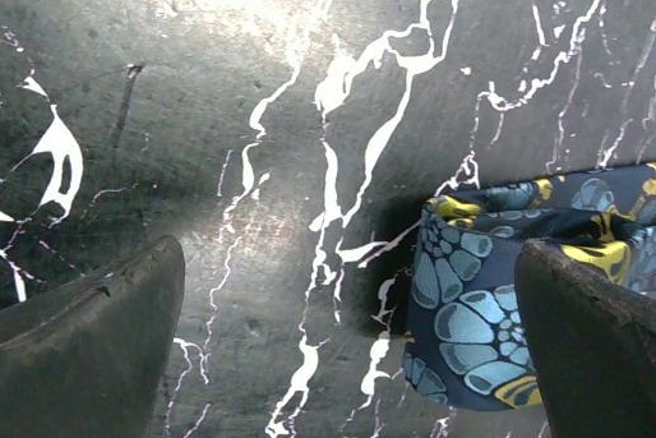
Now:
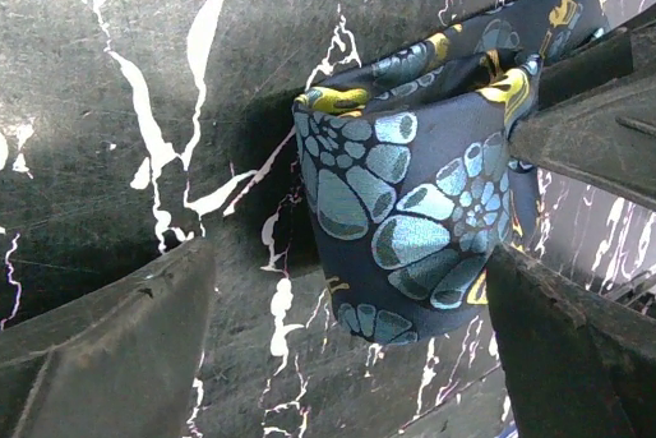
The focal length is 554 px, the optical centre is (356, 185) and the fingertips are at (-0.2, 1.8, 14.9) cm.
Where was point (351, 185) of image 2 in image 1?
[436, 270]
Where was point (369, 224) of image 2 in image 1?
[439, 301]
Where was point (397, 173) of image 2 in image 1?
[467, 274]
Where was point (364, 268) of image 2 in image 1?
[426, 332]
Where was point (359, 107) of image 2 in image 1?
[471, 217]
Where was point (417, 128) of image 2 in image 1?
[491, 250]
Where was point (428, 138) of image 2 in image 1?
[497, 260]
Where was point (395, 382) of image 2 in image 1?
out of view
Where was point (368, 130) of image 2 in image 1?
[456, 238]
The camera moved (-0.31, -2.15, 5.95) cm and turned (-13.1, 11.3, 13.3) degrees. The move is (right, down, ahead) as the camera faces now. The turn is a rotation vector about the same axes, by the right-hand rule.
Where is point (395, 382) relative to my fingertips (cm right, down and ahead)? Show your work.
In image 1: out of view, so can't triangulate
Estimated depth ≈ 24.5 cm
Right of the camera = (x − centre x) × depth / focal length = (395 − 356) × 24.5 / 554 = 1.7 cm
Down from the camera = (y − centre y) × depth / focal length = (382 − 185) × 24.5 / 554 = 8.7 cm
Offset = (right, down, depth) − fingertips = (1.7, 8.7, 24.5) − (-0.2, 1.8, 14.9) = (1.9, 6.9, 9.6) cm
Would closing now pinch that exact spot? no
